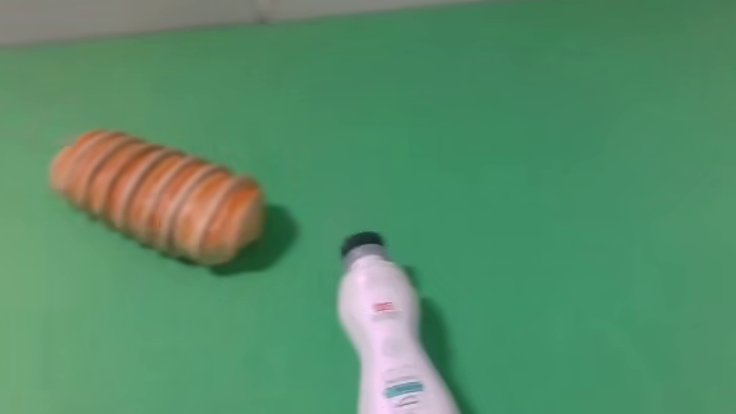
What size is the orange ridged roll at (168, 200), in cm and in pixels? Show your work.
Physical size ≈ 13.8 cm
Edges: (55, 160), (260, 233)
Size in the image = √((260 − 55)² + (233 − 160)²) = 218 px
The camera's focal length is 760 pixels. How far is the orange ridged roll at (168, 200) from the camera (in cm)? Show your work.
Depth = focal length × physical size / size in the image = 760 × 13.8 / 218 = 48.1 cm
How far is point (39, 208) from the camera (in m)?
0.50
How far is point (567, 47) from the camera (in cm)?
58.3
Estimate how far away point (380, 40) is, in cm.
60.4
